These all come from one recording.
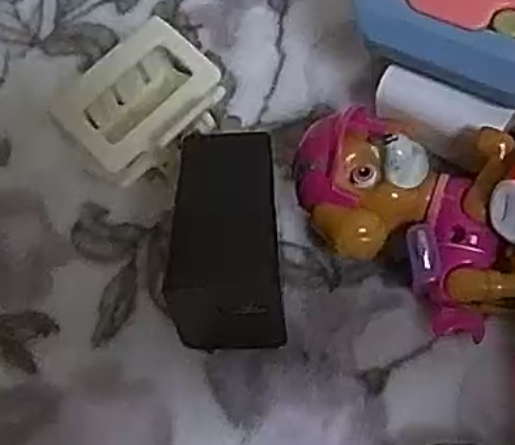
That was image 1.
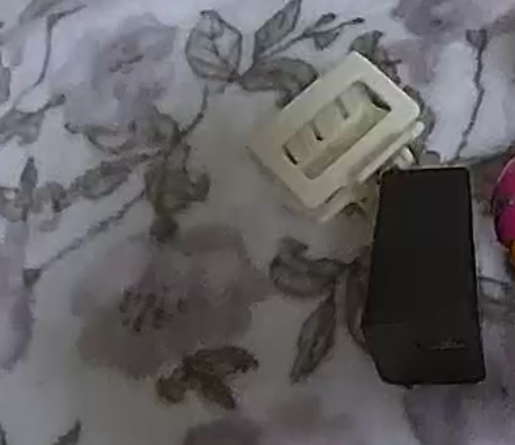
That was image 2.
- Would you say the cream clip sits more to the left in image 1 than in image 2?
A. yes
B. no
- A. yes
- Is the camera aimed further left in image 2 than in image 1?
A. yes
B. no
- A. yes
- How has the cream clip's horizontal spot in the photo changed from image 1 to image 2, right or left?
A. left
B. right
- B. right
